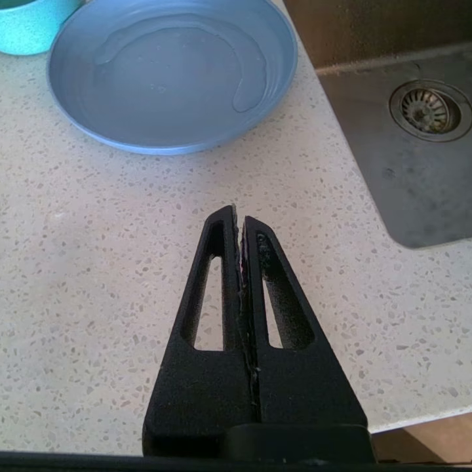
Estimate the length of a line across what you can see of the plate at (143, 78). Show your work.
Physical size: about 20.2 cm
Edges: (46, 78), (293, 78)
Apparent size = 293 - 46 = 247 px
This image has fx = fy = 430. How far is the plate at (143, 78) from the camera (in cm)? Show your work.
Distance = focal length * physical size / apparent size = 430 * 20.2 / 247 = 35.2 cm
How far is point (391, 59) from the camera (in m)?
0.672
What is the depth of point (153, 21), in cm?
41.4
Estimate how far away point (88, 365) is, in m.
0.262
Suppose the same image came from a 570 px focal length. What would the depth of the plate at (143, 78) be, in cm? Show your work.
Distance = focal length * physical size / apparent size = 570 * 20.2 / 247 = 46.6 cm
